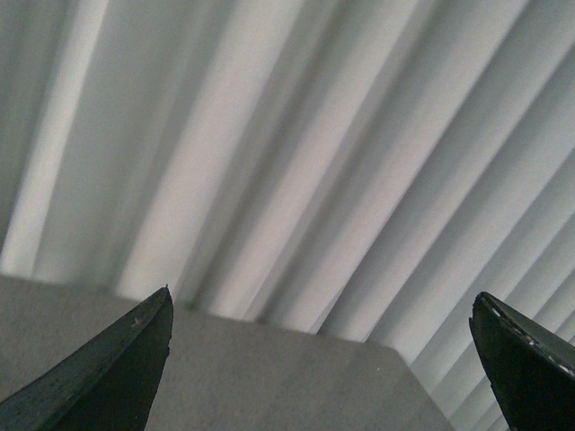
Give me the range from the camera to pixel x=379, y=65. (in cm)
50.1 cm

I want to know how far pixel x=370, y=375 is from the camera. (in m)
0.721 m

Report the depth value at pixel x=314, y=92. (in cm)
51.5 cm

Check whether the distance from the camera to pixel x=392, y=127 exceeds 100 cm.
no

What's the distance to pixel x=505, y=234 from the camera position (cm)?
72.2 cm

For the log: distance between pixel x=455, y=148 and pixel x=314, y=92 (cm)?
27.6 cm

